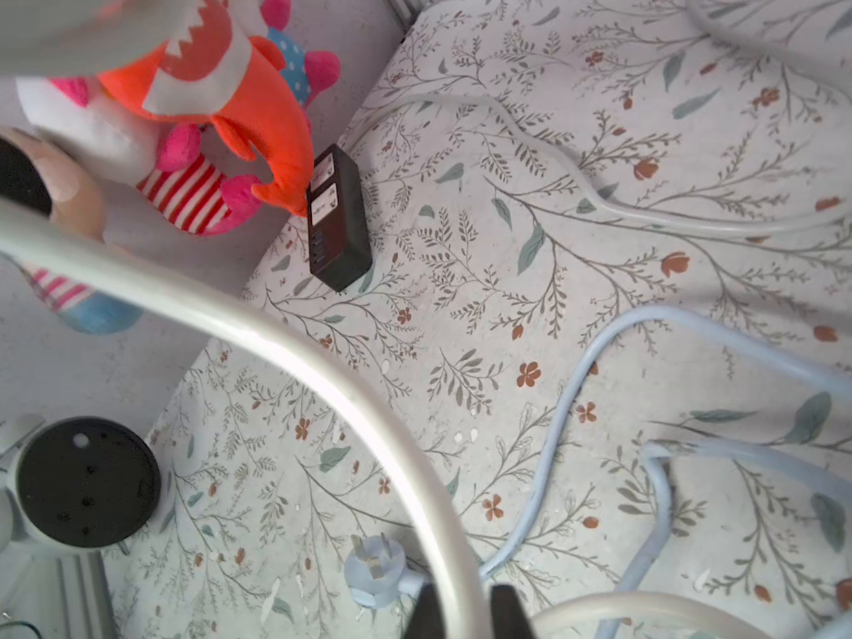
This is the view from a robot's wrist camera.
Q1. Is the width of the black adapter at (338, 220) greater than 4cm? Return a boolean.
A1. true

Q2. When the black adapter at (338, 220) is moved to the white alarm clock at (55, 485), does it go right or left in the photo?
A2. left

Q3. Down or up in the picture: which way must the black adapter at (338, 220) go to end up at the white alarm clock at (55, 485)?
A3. down

